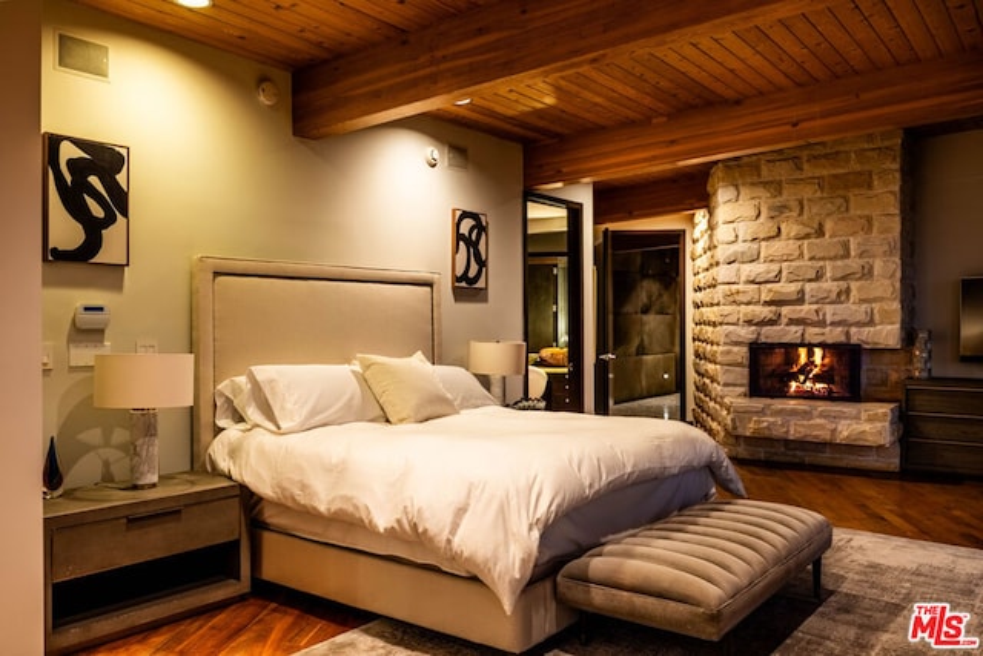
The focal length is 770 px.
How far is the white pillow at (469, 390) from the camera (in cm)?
454.7
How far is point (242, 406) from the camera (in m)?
3.771
